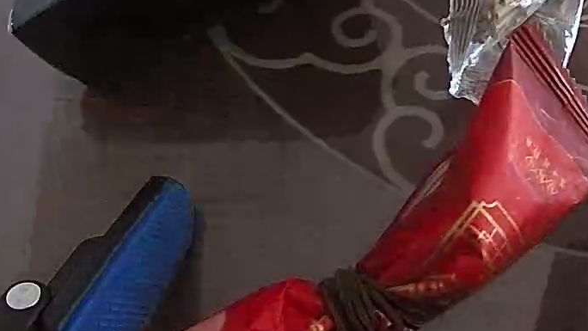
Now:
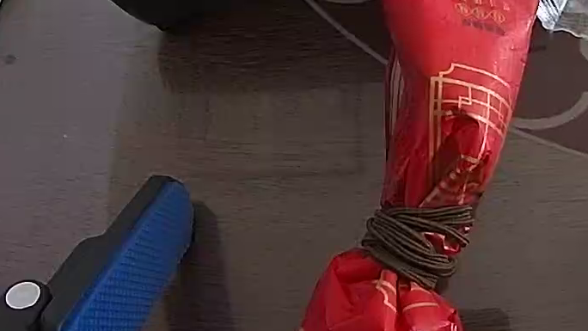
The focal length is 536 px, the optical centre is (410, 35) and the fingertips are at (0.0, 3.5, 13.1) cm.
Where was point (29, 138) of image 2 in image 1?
out of view
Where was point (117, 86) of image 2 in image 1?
[40, 138]
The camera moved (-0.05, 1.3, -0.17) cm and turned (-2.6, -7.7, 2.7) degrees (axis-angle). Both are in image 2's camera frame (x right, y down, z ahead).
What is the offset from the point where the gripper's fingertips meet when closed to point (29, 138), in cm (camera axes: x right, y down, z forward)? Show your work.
Match in image 1: out of view, so can't triangulate
Estimated depth ≈ 12.9 cm
Right of the camera ≈ -11.4 cm
Down from the camera ≈ 3.1 cm
From the fingertips = (right, down, depth) − fingertips = (-11.4, 3.1, 12.9) − (0.0, 3.5, 13.1) = (-11.4, -0.4, -0.2) cm
Would closing now pinch that exact spot? no
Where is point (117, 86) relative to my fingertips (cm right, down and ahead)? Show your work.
Match in image 1: (40, 138)
Lens distortion: too large to triangulate
Estimated depth ≈ 14.0 cm
Right of the camera ≈ -8.6 cm
Down from the camera ≈ 1.5 cm
From the fingertips = (right, down, depth) − fingertips = (-8.6, 1.5, 14.0) − (0.0, 3.5, 13.1) = (-8.6, -2.0, 0.9) cm
Would closing now pinch that exact spot? no
